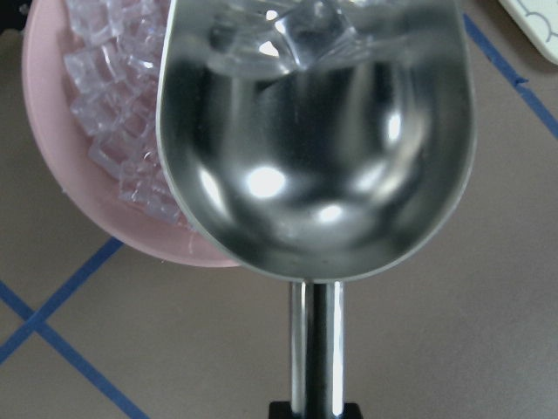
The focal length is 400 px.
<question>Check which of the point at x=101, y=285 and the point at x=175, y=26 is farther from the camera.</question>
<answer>the point at x=101, y=285</answer>
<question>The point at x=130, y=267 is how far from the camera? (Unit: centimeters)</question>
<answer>30.4 cm</answer>
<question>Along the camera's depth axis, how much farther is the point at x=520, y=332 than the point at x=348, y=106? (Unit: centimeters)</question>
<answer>19.1 cm</answer>
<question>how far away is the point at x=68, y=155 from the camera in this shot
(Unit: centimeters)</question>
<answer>22.5 cm</answer>
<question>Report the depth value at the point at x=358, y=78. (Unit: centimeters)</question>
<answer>14.5 cm</answer>
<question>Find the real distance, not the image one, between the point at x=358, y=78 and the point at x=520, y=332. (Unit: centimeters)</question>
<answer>29.7 cm</answer>
